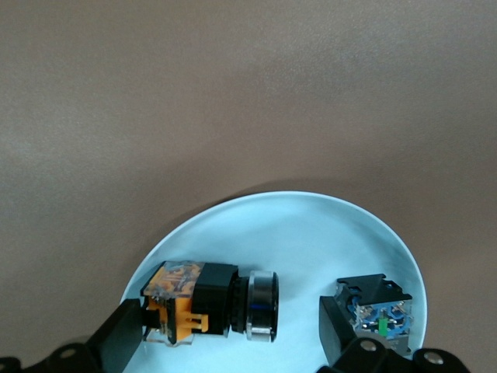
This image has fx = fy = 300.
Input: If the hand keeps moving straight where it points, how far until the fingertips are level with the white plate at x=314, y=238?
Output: Estimated 17 mm.
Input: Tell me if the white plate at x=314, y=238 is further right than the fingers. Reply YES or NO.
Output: YES
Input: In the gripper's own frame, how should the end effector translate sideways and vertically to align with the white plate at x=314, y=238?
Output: Shift 48 mm to the right and 32 mm up.
